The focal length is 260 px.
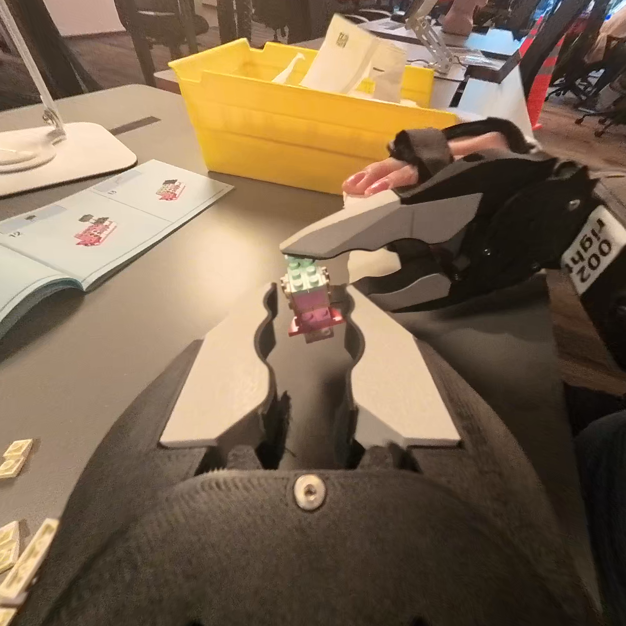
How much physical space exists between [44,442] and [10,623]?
70 mm

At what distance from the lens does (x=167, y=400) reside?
0.072 metres

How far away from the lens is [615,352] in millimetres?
117

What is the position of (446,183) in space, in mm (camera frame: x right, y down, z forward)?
(61, -59, 120)

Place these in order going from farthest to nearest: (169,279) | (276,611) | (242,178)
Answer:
(242,178)
(169,279)
(276,611)

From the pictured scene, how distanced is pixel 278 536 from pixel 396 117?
31.8 cm

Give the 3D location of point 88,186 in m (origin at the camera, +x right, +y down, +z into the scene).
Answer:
(-0.250, -0.141, 0.293)

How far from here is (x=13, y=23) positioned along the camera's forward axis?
0.269 m

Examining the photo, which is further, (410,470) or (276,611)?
(410,470)

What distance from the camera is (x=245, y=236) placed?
26.6 cm

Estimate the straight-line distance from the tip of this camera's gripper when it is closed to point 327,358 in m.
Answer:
0.062

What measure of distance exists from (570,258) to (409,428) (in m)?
0.160

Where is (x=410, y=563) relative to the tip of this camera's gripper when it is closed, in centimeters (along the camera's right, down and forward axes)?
(1.5, 5.5, -11.0)

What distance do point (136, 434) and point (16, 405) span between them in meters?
0.157

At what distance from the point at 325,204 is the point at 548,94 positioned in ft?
18.291

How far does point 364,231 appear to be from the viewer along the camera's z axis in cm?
13.0

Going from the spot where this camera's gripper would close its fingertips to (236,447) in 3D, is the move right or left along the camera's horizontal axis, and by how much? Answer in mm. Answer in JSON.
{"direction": "left", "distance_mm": 18}

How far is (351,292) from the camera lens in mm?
123

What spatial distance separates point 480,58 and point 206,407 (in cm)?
157.8

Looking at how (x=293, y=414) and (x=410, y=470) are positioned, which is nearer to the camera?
(x=410, y=470)

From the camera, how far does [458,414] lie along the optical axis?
6.9 cm

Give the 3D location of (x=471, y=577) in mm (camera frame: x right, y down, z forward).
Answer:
(24, 41, 41)

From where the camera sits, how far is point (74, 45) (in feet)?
10.166

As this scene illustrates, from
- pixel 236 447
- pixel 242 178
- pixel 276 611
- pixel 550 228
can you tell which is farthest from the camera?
pixel 242 178

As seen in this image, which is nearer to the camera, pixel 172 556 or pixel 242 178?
pixel 172 556

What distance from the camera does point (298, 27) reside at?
2.617 meters

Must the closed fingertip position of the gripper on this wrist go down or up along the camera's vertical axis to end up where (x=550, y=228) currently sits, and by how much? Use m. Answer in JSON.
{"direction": "up", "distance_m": 0.031}
